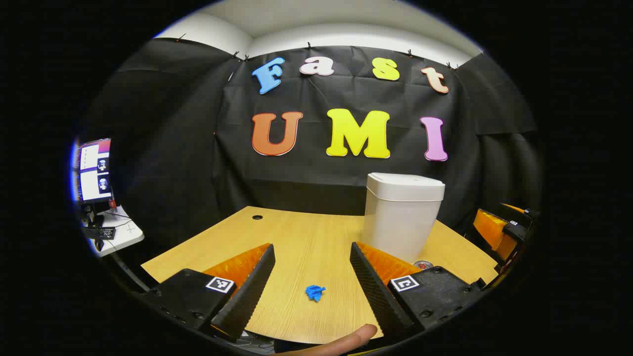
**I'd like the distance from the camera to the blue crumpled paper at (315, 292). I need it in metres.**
That's 0.259 metres.

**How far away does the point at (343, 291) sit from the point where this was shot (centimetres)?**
It's roughly 27.2 centimetres from the lens.

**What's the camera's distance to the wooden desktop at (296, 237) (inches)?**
Somewhere near 20.7 inches.

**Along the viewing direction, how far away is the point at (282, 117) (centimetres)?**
77.5 centimetres or so.

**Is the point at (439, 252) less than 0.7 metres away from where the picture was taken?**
yes

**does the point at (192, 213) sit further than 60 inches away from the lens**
no

